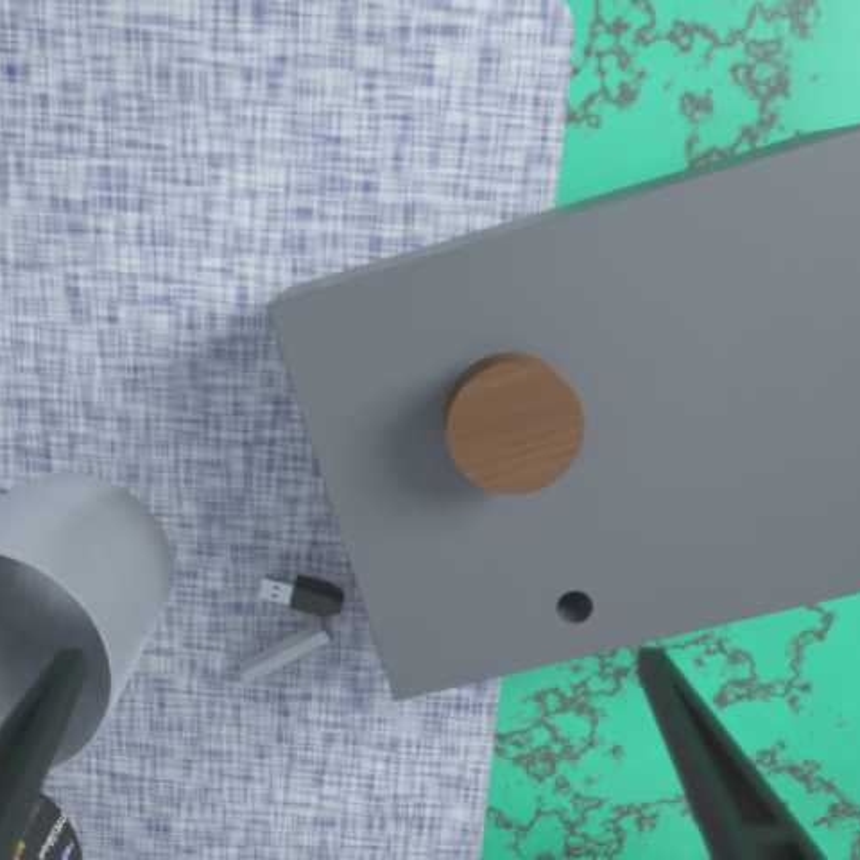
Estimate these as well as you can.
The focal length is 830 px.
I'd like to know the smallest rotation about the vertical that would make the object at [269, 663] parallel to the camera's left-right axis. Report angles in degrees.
30
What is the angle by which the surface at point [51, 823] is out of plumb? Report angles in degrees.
11
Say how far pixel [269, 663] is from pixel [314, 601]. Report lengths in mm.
34
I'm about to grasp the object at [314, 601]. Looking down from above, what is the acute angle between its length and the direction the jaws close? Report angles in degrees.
14
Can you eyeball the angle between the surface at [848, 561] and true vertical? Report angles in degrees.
90
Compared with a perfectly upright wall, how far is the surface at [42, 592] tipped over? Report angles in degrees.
90
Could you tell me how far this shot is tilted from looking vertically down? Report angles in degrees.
16
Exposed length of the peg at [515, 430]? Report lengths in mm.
16
